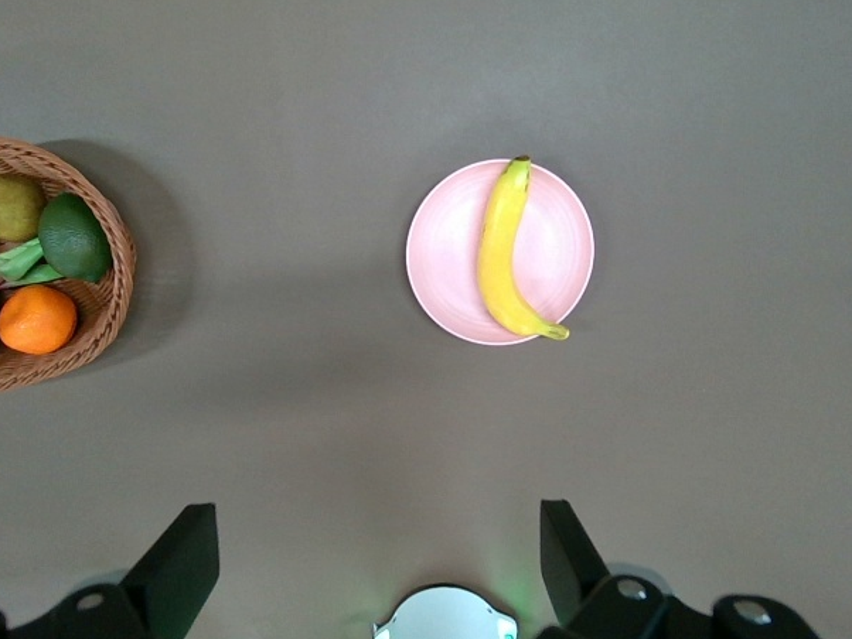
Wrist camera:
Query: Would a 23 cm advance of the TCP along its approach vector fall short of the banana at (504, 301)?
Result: yes
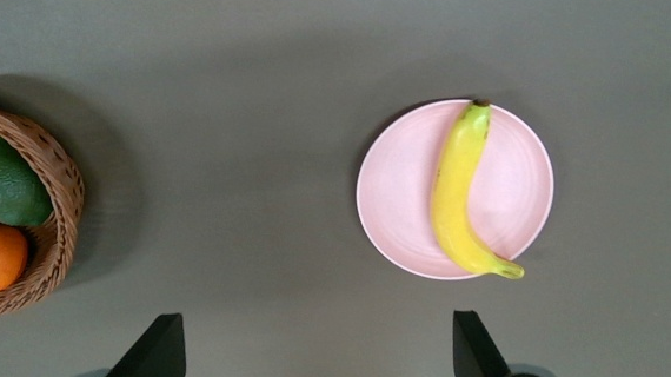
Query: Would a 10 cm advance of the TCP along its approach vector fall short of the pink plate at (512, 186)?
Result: yes
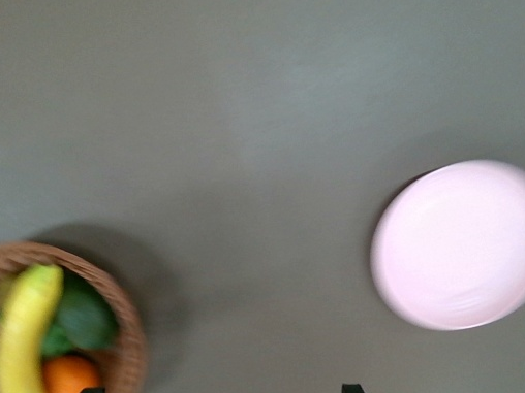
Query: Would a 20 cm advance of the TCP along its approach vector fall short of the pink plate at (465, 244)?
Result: yes
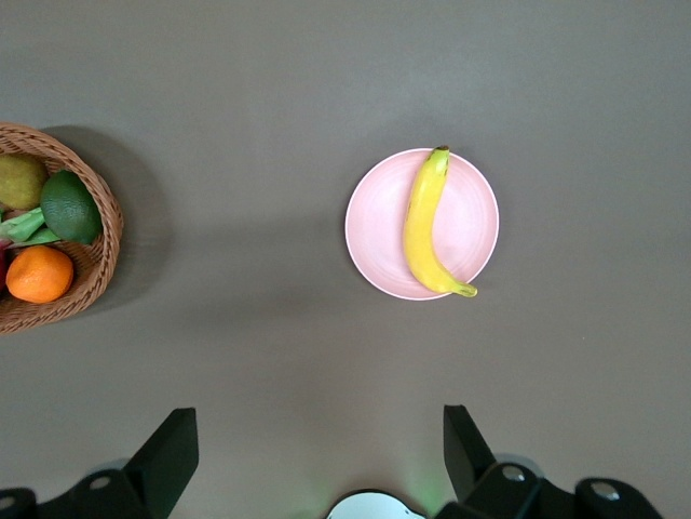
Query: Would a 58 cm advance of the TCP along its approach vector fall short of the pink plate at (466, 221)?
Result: no
